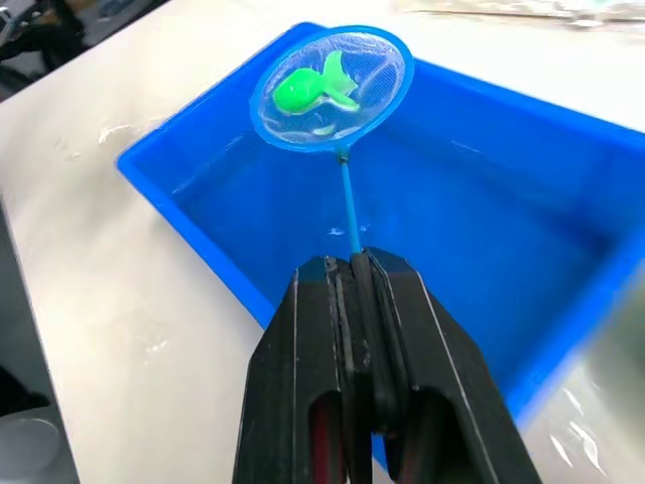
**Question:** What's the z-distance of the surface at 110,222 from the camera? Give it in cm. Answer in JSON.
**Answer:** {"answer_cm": 35.7}

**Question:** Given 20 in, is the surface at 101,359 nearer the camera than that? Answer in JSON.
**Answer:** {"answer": true}

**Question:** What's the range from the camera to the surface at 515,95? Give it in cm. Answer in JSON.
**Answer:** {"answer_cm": 21.8}

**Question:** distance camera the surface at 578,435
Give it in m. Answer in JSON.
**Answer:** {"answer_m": 0.182}

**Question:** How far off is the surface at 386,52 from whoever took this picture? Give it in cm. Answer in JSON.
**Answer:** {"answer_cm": 17.8}

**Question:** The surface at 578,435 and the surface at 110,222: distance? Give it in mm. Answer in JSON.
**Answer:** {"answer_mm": 375}

